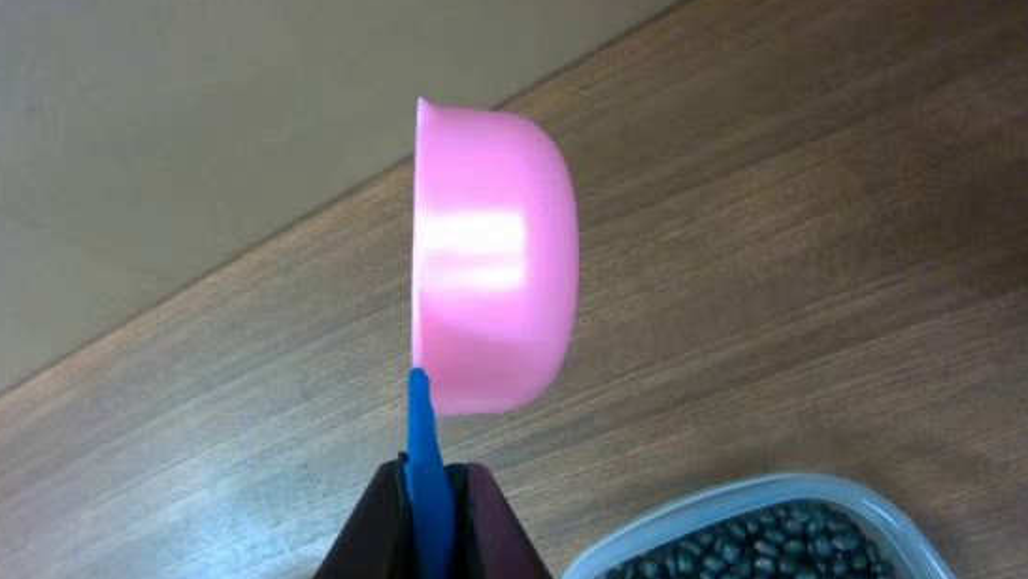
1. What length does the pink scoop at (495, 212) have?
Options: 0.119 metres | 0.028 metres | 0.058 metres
0.058 metres
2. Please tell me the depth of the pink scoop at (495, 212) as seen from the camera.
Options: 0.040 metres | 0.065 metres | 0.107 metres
0.107 metres
